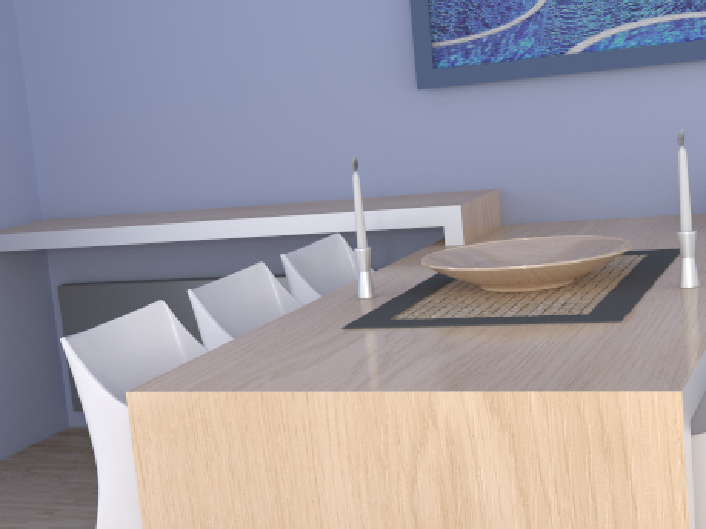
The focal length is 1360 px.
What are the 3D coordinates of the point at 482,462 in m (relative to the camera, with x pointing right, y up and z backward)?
(0.22, -0.33, -2.31)

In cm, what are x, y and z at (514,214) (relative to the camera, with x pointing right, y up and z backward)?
(53, 16, -463)

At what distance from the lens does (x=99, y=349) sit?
2975mm

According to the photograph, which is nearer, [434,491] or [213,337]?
[434,491]

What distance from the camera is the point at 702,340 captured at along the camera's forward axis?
2.53m

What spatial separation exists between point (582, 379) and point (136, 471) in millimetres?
849

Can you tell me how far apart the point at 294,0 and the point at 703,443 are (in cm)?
285

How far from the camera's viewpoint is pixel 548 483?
2.27 m

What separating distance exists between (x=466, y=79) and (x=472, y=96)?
0.30 ft

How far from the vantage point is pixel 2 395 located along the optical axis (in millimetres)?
4980

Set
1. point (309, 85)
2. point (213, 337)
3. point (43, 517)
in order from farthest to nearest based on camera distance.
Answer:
1. point (309, 85)
2. point (43, 517)
3. point (213, 337)

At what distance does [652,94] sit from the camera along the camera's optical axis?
14.5 ft

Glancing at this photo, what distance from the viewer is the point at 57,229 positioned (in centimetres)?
476

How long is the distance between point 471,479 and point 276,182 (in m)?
2.72

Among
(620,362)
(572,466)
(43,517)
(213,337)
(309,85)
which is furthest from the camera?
(309,85)

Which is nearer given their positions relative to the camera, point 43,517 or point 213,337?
point 213,337

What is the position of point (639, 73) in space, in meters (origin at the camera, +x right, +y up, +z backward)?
(0.89, 0.60, -4.42)

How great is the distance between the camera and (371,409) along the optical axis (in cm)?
236

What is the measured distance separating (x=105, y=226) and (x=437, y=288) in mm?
1687

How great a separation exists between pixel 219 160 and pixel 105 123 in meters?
0.49

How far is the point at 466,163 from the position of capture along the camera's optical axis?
15.3ft

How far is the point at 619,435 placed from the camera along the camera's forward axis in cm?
222
